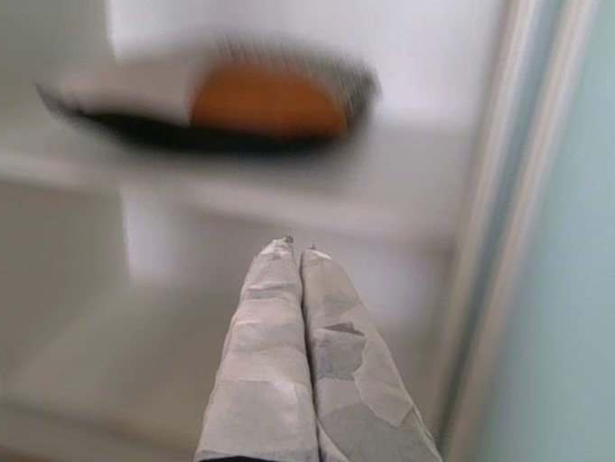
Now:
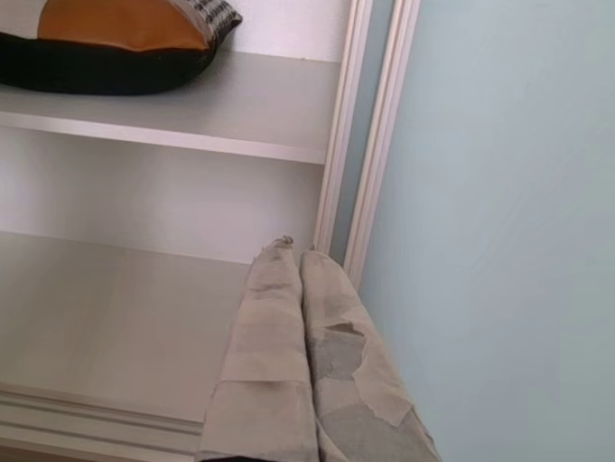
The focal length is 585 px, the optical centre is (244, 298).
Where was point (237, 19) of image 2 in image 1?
[374, 91]
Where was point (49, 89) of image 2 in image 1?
[193, 160]
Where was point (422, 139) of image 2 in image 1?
[569, 223]
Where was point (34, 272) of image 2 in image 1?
[167, 319]
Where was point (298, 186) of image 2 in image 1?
[430, 249]
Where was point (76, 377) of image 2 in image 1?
[198, 427]
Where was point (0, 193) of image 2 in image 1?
[141, 243]
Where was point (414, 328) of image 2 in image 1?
[554, 417]
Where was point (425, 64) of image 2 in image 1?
[576, 148]
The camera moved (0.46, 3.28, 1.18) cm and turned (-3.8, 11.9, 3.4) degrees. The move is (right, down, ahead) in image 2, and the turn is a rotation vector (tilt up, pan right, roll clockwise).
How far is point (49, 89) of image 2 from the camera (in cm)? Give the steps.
Same point in image 1: (193, 160)
Lens distortion: small
Corrected for the turn = (193, 160) rotated by (3.8, -11.9, -3.4) degrees = (54, 119)
Parallax in y = 119 − 89 = 30 px
Pixels from centre = 119 − 298 = -179 px
Depth = (focal length × move down − pixels from centre × move ahead) ÷ parallax = (585 × 3.28 − (-179) × 1.18) ÷ 30 = (1918.8 − (-211.22)) ÷ 30 = 2130.02 ÷ 30 = 71.0 cm
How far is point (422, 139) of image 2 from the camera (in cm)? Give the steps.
Same point in image 1: (569, 223)
Lens distortion: small
Corrected for the turn = (569, 223) rotated by (3.8, -11.9, -3.4) degrees = (422, 177)
Parallax in y = 177 − 139 = 38 px
Pixels from centre = 177 − 298 = -121 px
Depth = (focal length × move down − pixels from centre × move ahead) ÷ parallax = (585 × 3.28 − (-121) × 1.18) ÷ 38 = (1918.8 − (-142.78)) ÷ 38 = 2061.58 ÷ 38 = 54.3 cm
